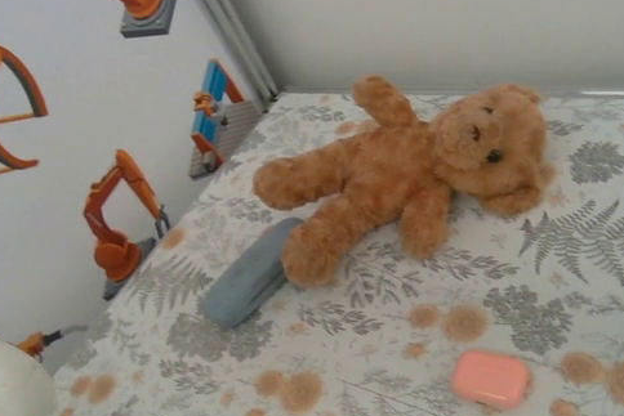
**Question:** Would the robot find the small pink rounded case at pixel 490,379 too wide for its fingers, which open to 10 cm? (Y/N)
**Answer:** N

**Question:** right or left: to end up in the horizontal centre of the frame, which way does the small pink rounded case at pixel 490,379 move?
**Answer:** Left

